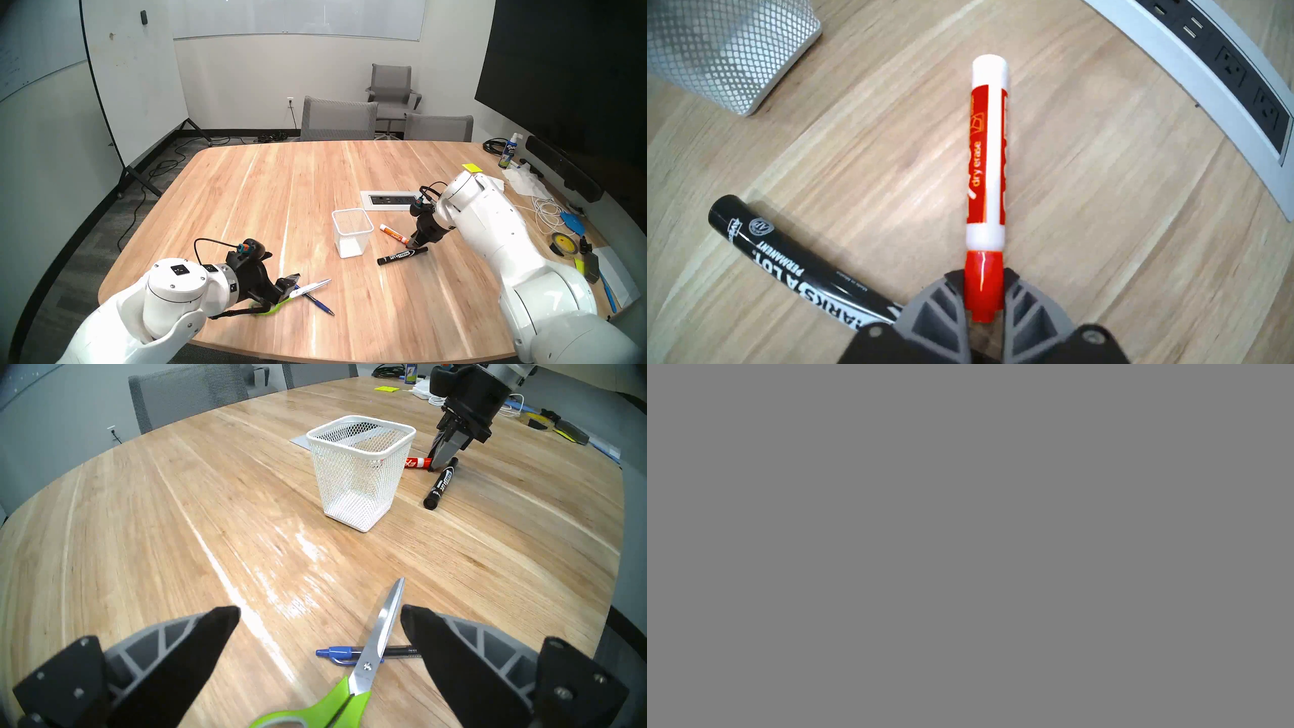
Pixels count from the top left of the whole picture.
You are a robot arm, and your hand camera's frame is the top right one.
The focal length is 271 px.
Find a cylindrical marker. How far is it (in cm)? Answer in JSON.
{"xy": [986, 165], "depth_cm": 11.2}
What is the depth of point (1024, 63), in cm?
14.5
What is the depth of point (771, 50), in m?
0.11
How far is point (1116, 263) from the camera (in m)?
0.13
